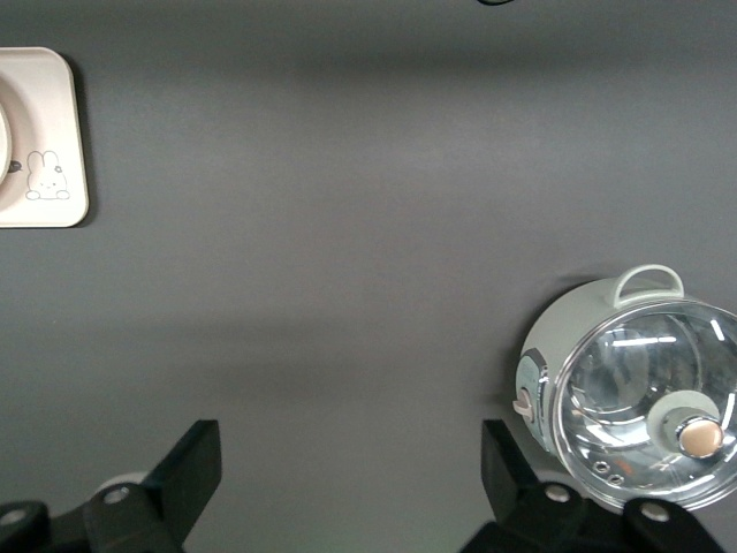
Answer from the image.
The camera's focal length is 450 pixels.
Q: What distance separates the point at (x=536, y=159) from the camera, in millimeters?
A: Looks like 556 mm.
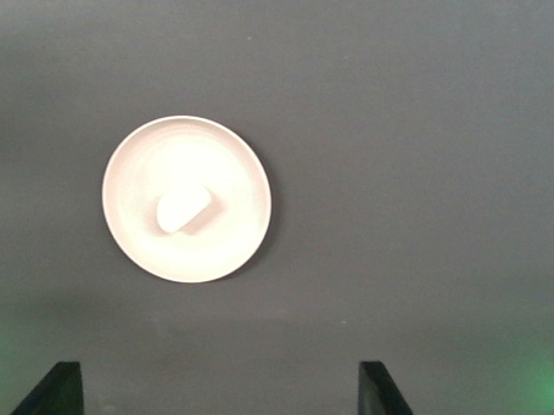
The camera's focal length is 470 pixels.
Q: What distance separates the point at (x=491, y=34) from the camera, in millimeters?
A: Looks like 518 mm.
